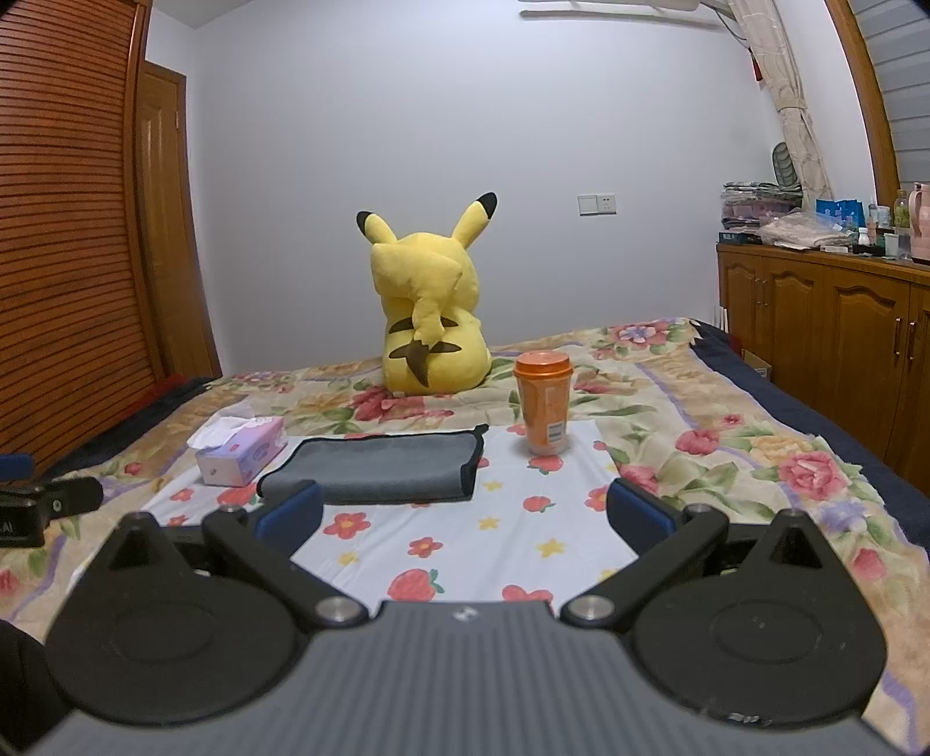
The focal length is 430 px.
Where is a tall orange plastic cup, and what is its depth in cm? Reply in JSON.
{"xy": [544, 374], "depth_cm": 54.5}
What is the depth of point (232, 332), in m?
1.994
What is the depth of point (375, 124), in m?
1.649
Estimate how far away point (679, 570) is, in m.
0.066
